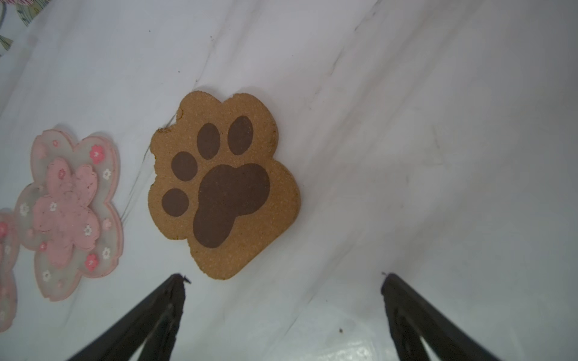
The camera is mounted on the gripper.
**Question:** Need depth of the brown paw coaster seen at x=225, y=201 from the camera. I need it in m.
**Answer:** Roughly 0.144 meters.

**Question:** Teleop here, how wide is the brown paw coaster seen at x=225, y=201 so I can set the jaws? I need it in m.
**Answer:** Somewhere near 0.119 meters.

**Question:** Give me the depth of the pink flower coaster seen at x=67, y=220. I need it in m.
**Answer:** Estimated at 0.194 meters.

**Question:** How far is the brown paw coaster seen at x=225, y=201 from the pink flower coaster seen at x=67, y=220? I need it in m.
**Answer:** Best guess: 0.175 meters.

